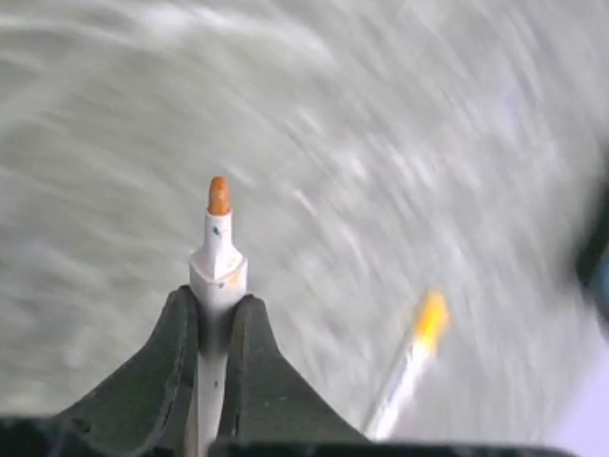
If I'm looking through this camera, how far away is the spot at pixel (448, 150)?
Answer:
Approximately 40.7 cm.
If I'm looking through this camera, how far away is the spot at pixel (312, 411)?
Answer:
Approximately 8.2 cm.
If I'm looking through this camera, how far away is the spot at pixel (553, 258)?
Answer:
Approximately 59.0 cm.
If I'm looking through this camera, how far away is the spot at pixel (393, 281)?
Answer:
Approximately 41.4 cm.
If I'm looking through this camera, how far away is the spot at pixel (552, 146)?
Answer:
Approximately 50.9 cm.
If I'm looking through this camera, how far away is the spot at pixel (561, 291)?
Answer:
Approximately 63.3 cm.
